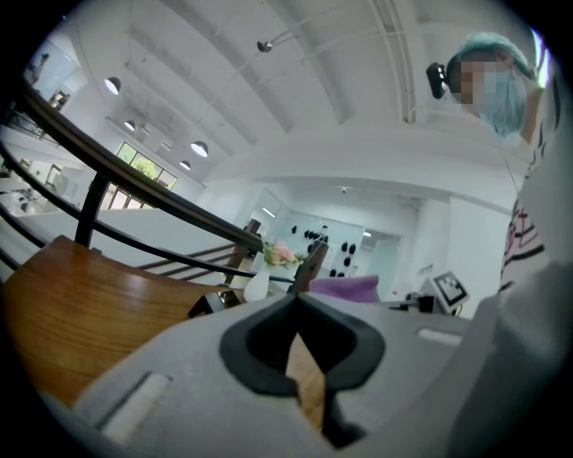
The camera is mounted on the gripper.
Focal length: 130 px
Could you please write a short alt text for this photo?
Fisheye view from a gripper in a bright white room, with a wooden surface and black railing on the left and flowers in the background.

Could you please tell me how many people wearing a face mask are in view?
There is one person wearing a face mask.

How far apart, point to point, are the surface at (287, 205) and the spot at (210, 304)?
4.74 m

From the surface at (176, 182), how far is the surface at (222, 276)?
5.40 m

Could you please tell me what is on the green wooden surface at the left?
The wooden surface is brown, not green; a small dark object is at its edge.

